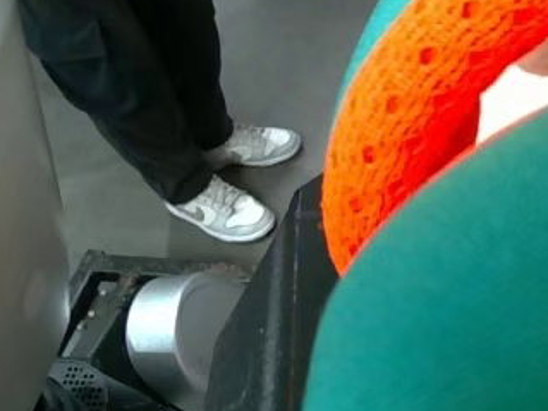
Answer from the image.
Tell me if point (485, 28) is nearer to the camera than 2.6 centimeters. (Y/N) N
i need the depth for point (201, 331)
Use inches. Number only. 17.6
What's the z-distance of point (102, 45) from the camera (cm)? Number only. 89.3
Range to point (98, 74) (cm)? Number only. 91.8
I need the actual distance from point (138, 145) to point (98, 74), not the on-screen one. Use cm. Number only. 12.3
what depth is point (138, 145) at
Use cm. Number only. 99.3
